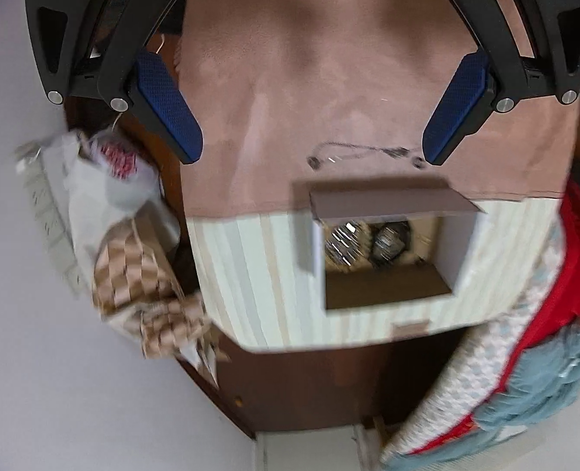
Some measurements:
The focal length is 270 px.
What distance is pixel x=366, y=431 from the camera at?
About 176.7 cm
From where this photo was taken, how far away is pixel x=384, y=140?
About 25.8 cm
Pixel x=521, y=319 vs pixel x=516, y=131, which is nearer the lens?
Pixel x=516, y=131
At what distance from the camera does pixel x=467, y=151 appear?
About 25.9 cm
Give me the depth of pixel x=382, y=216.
About 23.0 cm
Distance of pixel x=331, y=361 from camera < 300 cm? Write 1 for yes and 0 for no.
1
